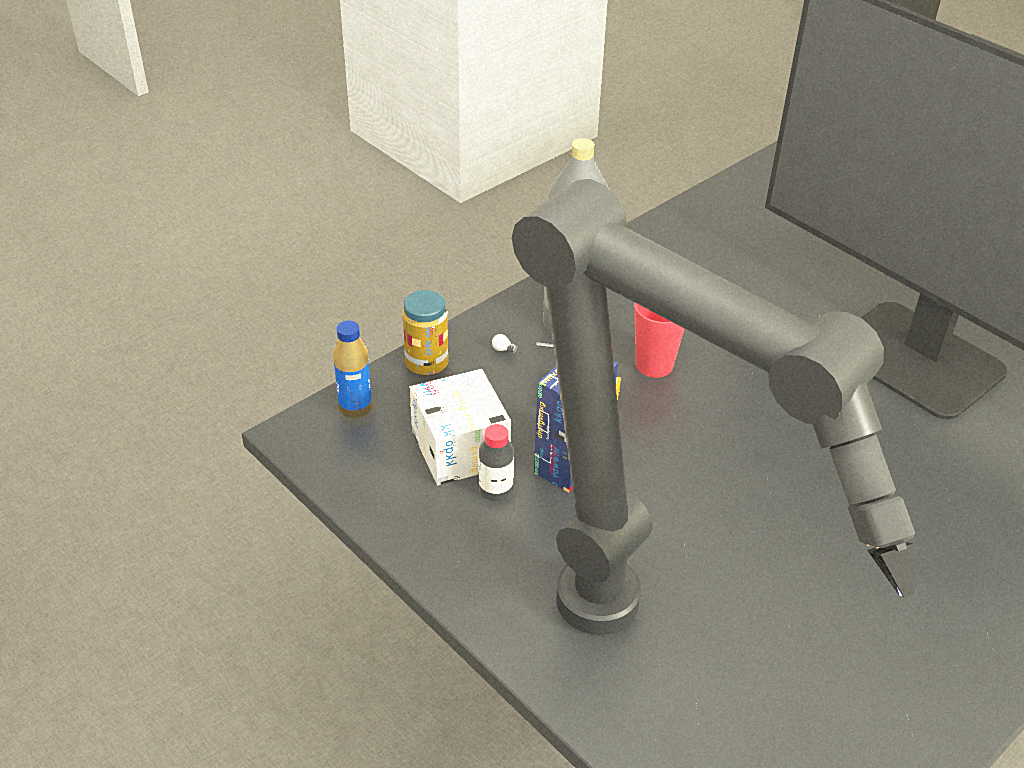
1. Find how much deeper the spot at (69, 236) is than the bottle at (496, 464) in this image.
1.61 m
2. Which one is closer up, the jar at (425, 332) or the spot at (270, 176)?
the jar at (425, 332)
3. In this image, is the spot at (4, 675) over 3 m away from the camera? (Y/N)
N
